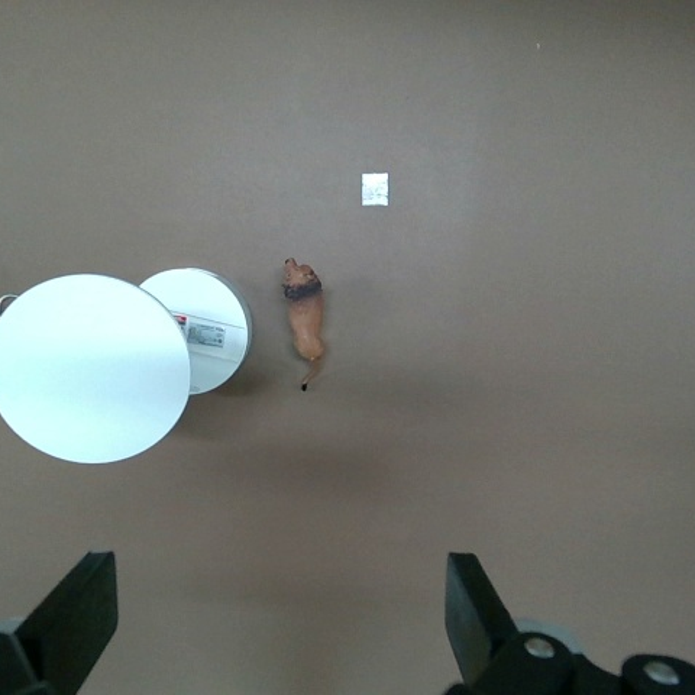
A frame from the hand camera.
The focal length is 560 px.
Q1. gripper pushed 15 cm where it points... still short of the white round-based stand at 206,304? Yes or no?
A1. yes

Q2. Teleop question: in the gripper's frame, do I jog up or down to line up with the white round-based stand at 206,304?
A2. In the gripper's frame, pointing straight at the white round-based stand at 206,304 requires the gripper to move up.

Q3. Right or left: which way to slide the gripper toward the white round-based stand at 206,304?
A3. To line up with the white round-based stand at 206,304, the gripper must shift left.

